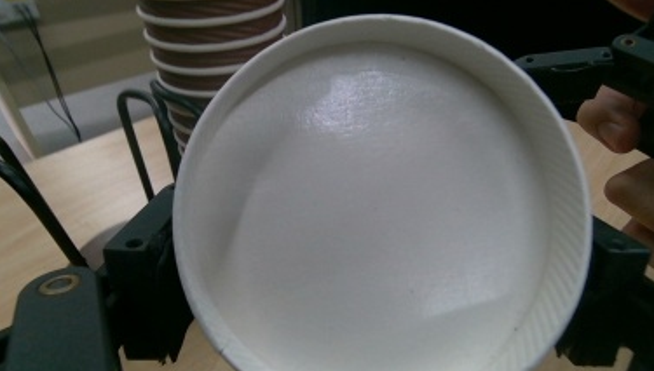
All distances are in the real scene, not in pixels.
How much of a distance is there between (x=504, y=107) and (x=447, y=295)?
43 millimetres

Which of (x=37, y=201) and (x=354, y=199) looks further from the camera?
(x=37, y=201)

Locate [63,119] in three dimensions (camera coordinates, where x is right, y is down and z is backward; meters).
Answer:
(-1.001, -0.252, -1.396)

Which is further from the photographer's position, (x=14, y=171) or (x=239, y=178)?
(x=14, y=171)

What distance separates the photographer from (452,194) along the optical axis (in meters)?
0.09

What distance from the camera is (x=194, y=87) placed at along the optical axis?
0.22 metres

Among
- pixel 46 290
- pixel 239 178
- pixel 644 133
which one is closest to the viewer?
pixel 46 290

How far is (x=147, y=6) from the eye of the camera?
0.21m

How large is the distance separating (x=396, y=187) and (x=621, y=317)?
0.165ft

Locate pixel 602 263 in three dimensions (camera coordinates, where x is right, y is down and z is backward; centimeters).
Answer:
(5.3, 1.5, -7.3)

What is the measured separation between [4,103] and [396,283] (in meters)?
1.67

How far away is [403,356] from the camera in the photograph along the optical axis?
0.08 metres

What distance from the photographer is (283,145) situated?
88mm

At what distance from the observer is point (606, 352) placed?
0.253 feet

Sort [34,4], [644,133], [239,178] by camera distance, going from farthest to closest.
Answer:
[34,4] → [644,133] → [239,178]

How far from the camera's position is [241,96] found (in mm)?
85

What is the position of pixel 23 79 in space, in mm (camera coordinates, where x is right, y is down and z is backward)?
(-1003, -352, -1210)

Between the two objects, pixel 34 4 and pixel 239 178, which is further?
pixel 34 4

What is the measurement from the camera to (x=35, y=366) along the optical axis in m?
0.05

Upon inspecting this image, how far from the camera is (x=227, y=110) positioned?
0.08m

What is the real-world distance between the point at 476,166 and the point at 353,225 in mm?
31

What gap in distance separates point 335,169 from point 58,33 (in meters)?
1.54

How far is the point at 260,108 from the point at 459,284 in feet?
0.19
